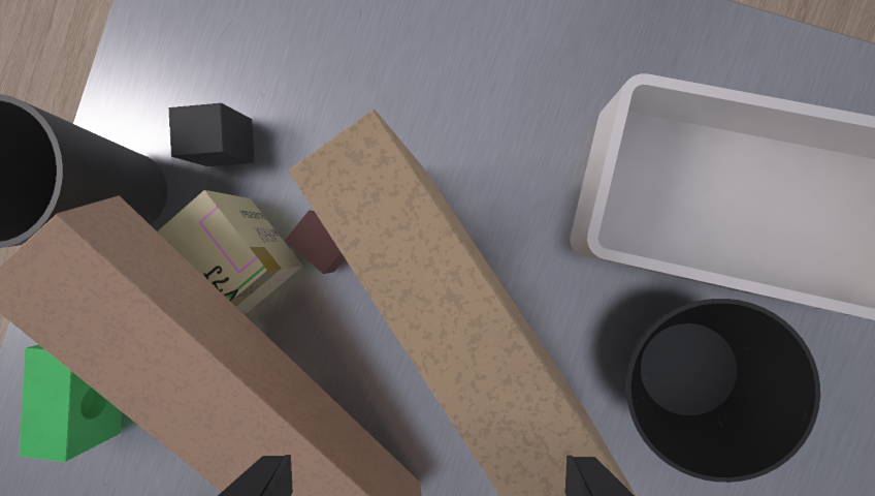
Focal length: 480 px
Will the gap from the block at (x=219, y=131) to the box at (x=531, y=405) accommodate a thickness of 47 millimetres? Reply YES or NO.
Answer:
YES
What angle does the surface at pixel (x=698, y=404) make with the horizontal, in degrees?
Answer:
approximately 0 deg
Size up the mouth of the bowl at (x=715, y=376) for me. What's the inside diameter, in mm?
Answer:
approximately 88 millimetres
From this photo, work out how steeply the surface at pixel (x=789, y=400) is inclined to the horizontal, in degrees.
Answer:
approximately 70 deg
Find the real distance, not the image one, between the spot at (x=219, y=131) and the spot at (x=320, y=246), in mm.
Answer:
approximately 86 millimetres
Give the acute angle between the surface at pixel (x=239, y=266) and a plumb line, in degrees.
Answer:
approximately 90 deg
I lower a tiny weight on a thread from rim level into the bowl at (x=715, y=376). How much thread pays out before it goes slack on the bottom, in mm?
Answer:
approximately 40 millimetres
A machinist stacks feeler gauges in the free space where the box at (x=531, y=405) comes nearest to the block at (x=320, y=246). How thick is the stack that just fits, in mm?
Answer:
approximately 23 millimetres
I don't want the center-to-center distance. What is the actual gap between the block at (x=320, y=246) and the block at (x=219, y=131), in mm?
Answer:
approximately 54 millimetres
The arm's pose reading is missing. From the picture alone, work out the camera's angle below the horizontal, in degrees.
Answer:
approximately 84 deg
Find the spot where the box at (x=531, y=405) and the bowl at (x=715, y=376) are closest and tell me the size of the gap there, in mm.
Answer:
approximately 18 millimetres
